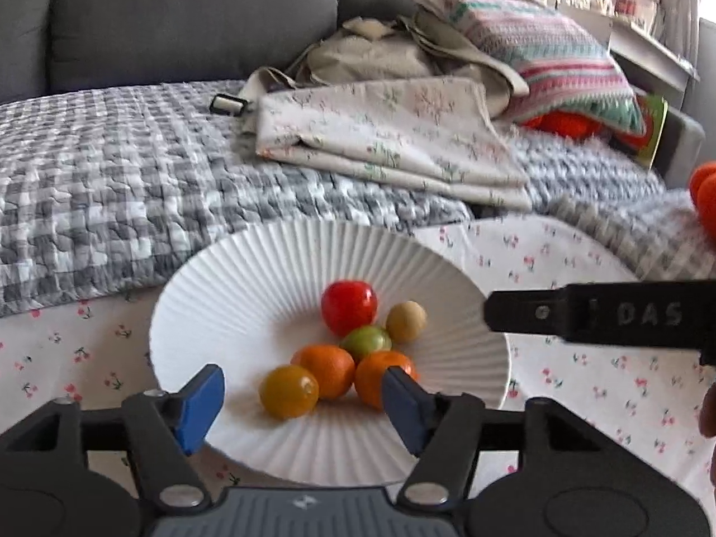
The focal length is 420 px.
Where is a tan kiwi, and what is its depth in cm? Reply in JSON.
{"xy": [406, 322], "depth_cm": 25.5}
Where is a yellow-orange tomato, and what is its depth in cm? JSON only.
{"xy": [288, 390], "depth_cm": 20.3}
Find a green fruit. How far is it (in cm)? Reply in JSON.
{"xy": [366, 340], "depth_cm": 24.7}
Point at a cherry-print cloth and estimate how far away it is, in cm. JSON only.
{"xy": [2, 375], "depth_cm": 22.6}
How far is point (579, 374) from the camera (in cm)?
26.0
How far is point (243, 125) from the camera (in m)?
0.453
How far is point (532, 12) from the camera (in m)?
0.560
